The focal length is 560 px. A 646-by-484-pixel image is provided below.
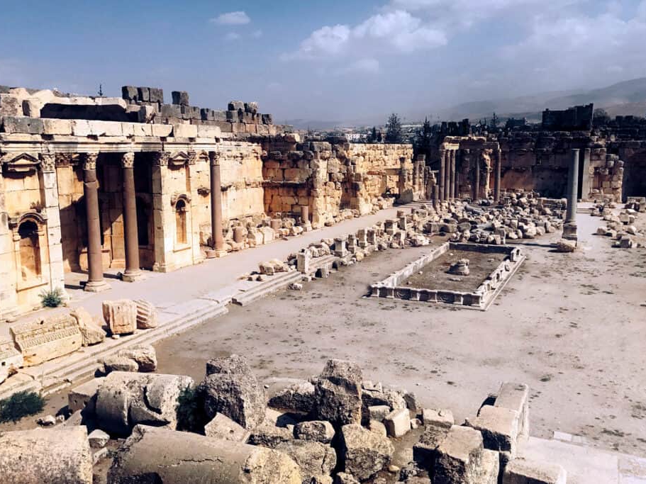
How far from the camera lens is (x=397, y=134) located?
64854 mm

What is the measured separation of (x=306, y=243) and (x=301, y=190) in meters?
4.45

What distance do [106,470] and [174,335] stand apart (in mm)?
5865

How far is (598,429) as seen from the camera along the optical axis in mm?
8720

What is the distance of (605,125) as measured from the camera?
132 feet

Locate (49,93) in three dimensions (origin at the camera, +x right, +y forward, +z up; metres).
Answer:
(-9.32, 19.45, 5.06)

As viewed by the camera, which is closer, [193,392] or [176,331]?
[193,392]

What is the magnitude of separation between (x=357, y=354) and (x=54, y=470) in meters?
6.78

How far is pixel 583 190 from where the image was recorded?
36013 mm

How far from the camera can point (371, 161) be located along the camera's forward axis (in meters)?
34.9

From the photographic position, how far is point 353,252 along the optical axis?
846 inches

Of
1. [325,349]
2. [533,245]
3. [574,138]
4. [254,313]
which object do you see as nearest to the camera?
[325,349]

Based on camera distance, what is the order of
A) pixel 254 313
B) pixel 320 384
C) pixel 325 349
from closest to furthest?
1. pixel 320 384
2. pixel 325 349
3. pixel 254 313

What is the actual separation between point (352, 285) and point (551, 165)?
24.8 m

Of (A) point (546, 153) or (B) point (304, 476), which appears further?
(A) point (546, 153)

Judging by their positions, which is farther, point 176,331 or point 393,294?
point 393,294

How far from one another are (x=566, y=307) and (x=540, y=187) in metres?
24.6

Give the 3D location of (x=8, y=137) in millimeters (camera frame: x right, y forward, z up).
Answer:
(-7330, 13316, 2450)

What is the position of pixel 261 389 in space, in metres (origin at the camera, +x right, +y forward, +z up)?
(-0.89, 8.15, -2.12)

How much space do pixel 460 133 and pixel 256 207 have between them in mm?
20260

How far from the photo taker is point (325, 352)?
1210 centimetres

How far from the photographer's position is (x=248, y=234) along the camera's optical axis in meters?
23.0

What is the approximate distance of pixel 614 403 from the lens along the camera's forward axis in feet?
31.5
